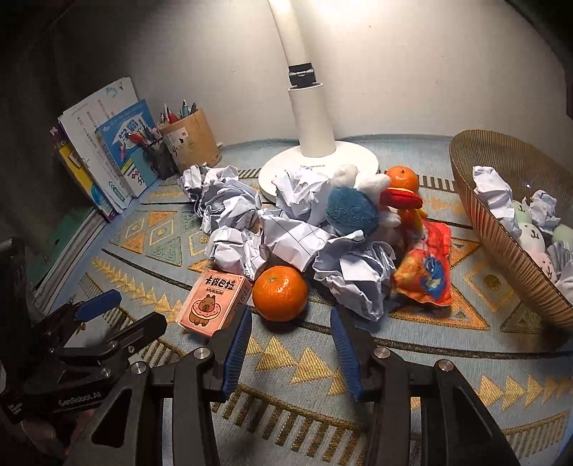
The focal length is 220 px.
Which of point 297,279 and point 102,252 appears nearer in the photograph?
point 297,279

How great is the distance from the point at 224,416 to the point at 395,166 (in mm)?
276

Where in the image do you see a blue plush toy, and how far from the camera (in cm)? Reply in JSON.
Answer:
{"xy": [353, 210], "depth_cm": 12.8}

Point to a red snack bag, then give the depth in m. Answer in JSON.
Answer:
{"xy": [426, 272], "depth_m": 0.128}

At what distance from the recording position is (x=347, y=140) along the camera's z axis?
0.32 metres

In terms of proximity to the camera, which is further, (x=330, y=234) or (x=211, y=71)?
(x=211, y=71)

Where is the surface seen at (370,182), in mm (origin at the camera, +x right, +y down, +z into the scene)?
(48, -43, 120)

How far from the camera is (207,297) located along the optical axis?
16.6 cm

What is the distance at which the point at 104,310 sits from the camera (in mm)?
164

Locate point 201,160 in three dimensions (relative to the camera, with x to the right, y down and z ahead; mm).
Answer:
(-167, -180, 370)

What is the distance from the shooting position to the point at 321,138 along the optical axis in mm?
262

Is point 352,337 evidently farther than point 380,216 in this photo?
No

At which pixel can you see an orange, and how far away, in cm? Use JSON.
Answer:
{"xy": [280, 292], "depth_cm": 14.4}

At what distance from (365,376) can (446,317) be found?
107mm

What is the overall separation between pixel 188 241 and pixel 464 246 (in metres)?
0.30

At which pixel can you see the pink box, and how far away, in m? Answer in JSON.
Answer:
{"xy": [215, 303], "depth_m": 0.161}

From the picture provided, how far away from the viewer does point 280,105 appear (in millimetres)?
311

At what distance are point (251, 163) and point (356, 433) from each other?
0.38 m

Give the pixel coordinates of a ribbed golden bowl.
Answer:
[501, 222]

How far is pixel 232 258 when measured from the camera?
6.92 inches

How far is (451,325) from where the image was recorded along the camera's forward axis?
0.12m

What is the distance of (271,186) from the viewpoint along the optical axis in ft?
0.84
